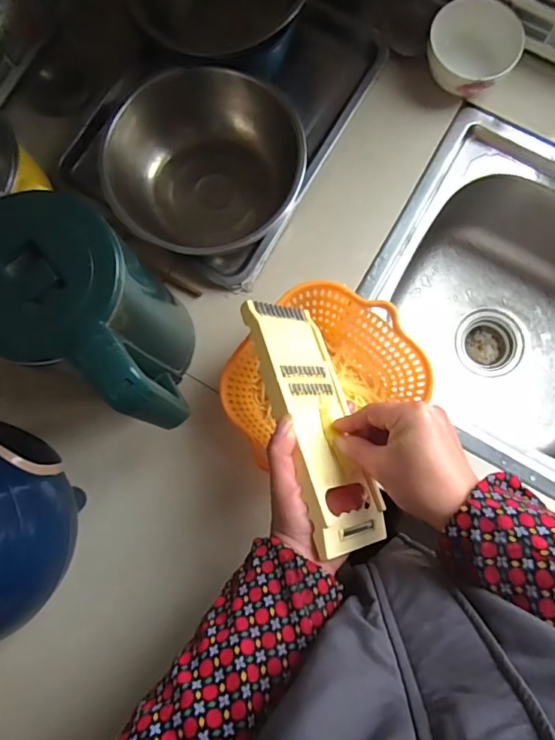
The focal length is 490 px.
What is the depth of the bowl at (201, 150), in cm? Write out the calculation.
Opposite edges: (98, 160), (306, 160)
True size ≈ 23.6 cm
Size in the image = 306 - 98 = 208 px
Depth = focal length · true size / size in the image = 490 · 23.6 / 208 = 55.6 cm
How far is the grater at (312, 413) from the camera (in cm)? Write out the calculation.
Opposite edges: (276, 304), (356, 552)
True size ≈ 24.2 cm
Size in the image = √((356 - 276)² + (552 - 304)²) = 261 px
Depth = focal length · true size / size in the image = 490 · 24.2 / 261 = 45.4 cm
